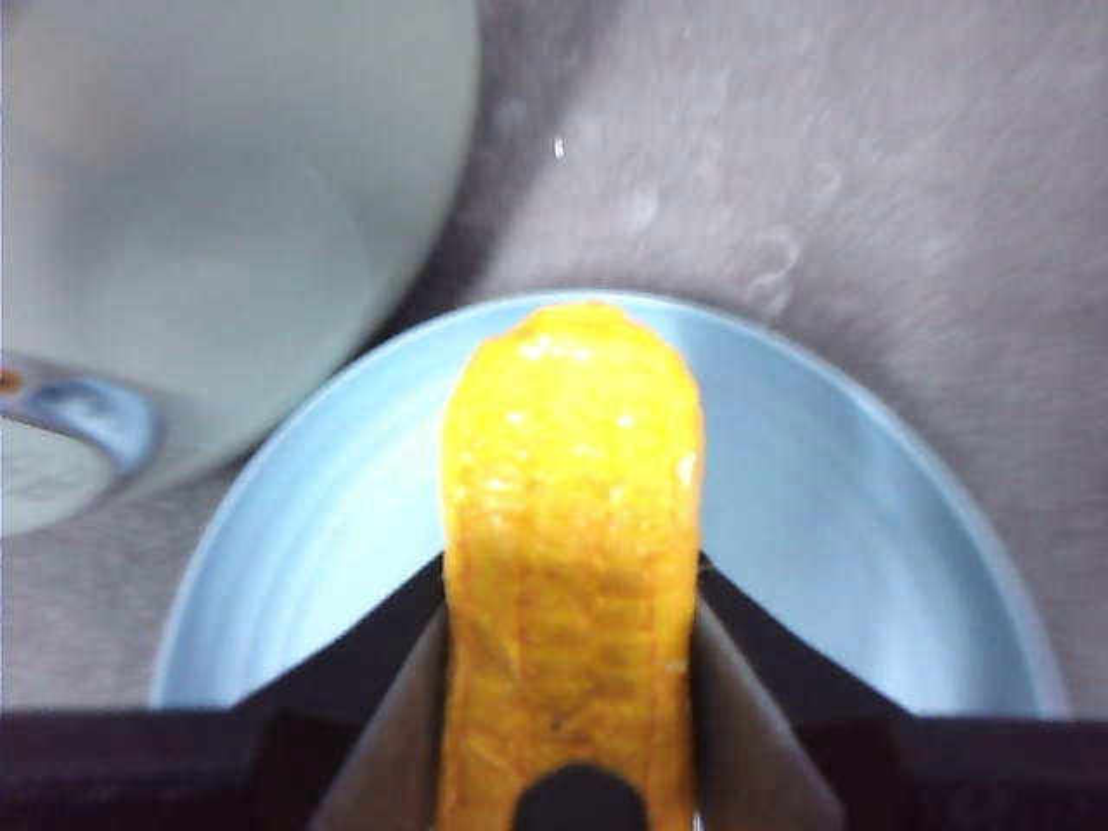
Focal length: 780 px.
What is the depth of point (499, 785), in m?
0.096
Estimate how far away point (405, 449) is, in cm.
21.2
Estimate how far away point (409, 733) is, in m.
0.091
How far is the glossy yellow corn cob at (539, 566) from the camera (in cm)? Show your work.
Real size ≈ 3.2 cm
Endpoints: (445, 565), (695, 569)
Apparent size = √((695 − 445)² + (569 − 565)²) = 250 px
Distance = focal length × real size ÷ apparent size = 780 × 3.2 ÷ 250 = 10.0 cm
